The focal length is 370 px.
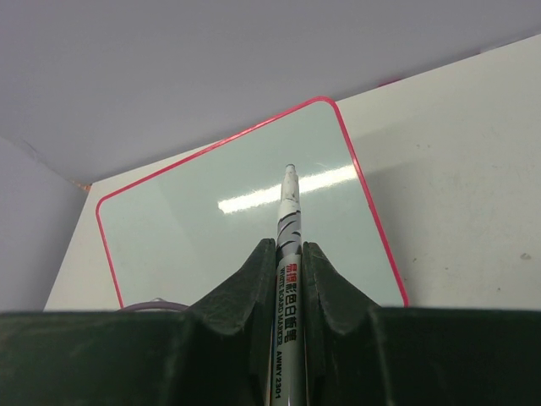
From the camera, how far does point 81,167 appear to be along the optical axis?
3.179ft

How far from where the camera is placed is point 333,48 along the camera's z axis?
0.636 m

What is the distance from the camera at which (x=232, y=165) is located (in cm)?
52.2

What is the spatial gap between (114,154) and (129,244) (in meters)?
0.452

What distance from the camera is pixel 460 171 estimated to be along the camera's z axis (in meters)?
0.522

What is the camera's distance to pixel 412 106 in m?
0.625

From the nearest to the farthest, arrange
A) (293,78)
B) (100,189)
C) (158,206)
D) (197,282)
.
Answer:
(197,282)
(158,206)
(293,78)
(100,189)

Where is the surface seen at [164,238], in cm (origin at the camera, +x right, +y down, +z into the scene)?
(-15.0, 5.1, 53.4)

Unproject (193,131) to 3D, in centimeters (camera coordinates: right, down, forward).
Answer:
(-17.1, -16.0, 83.3)

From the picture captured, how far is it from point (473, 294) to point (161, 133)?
0.697 metres

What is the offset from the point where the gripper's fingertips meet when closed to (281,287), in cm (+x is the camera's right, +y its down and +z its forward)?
(-0.4, 0.9, -3.1)

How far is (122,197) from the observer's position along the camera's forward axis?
0.565m

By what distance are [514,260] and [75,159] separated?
0.950 meters

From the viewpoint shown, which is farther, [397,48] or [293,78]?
[293,78]

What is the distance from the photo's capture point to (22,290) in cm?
84.6

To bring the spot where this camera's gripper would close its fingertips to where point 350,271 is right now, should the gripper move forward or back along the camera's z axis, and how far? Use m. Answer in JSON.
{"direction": "forward", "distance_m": 0.306}

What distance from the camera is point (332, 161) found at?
467mm

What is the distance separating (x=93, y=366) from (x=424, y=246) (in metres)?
0.515

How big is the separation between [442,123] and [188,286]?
465mm

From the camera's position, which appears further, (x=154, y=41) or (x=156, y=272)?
(x=154, y=41)

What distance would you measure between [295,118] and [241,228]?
0.167 metres

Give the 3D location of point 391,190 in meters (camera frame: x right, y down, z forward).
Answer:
(0.190, -0.019, 0.562)

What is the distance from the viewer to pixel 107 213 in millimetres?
564

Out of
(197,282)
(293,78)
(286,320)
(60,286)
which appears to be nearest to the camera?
(286,320)

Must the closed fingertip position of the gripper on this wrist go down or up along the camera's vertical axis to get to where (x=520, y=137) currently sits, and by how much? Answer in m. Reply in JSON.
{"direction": "up", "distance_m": 0.113}

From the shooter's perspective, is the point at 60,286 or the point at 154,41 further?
the point at 60,286

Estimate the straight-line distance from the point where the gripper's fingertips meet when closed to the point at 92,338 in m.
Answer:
0.119
